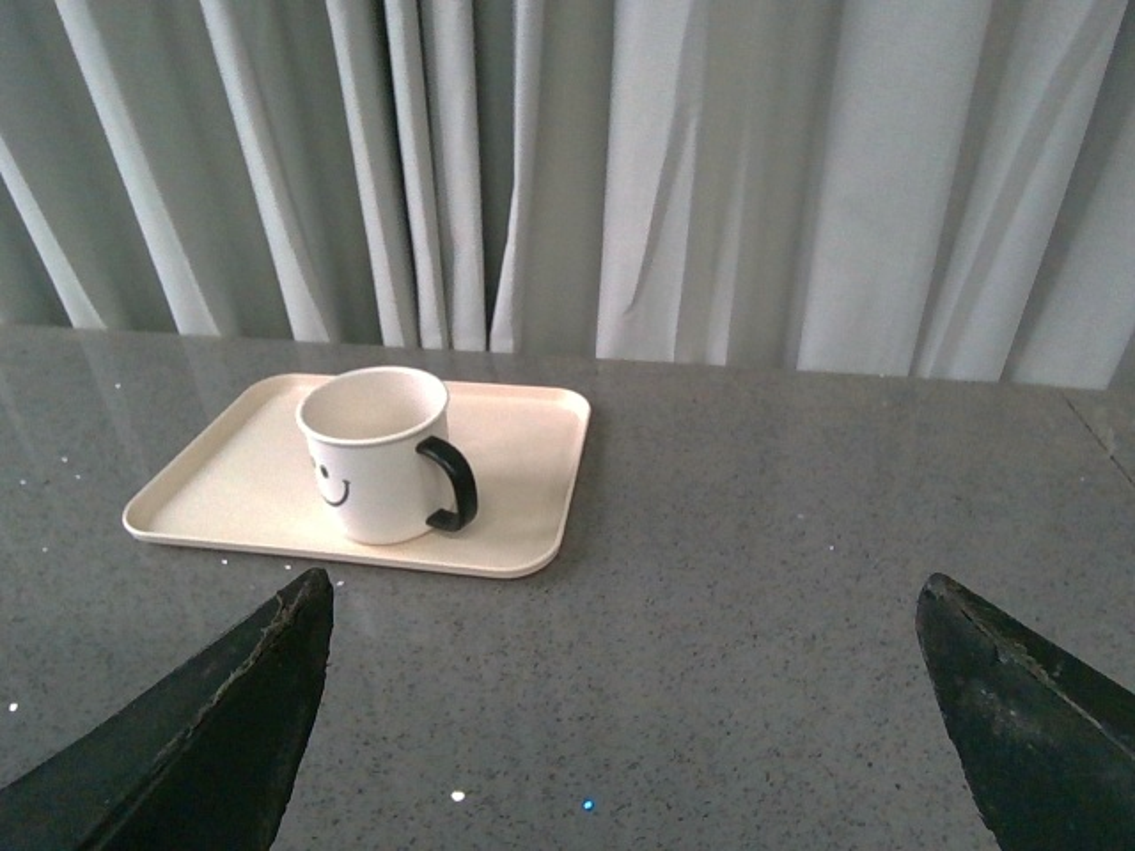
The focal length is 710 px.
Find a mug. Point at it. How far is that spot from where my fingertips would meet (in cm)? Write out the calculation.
Where the fingertips would meet: pixel (623, 592), depth ≈ 10.0 cm
Mug: pixel (392, 477), depth ≈ 42.0 cm
Ahead = object depth − fingertip depth = 42.0 − 10.0 = 32.0 cm
Right of the fingertips ≈ -11.2 cm
Down from the fingertips ≈ 0.4 cm
Distance = √(ahead² + right² + down²) = √(32.0² + (-11.2)² + 0.4²) = 33.9 cm
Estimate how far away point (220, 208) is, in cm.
69.8
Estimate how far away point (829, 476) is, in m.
0.522
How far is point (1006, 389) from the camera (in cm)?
63.1
